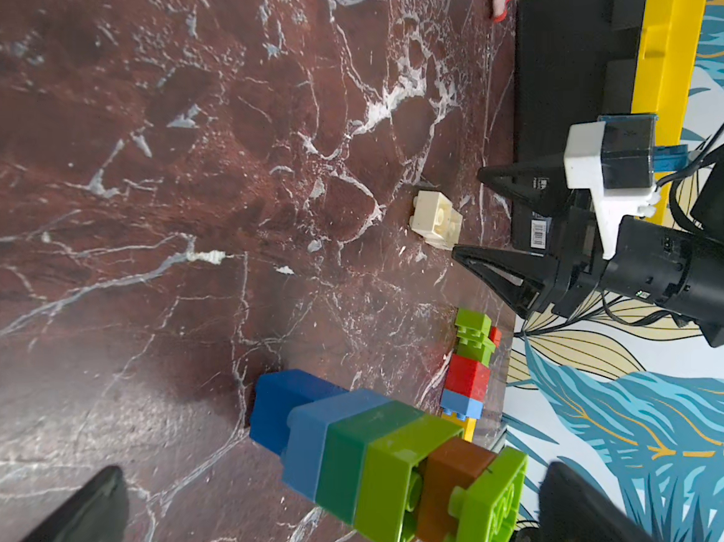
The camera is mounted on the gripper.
Question: How much more forward travel do the fingers need to be level with the green brick at (353, 433)? No need to be exact.
Answer: approx. 6 cm

Question: pointing line of jaws within 3.7 cm of the green brick at (353, 433)
Answer: nope

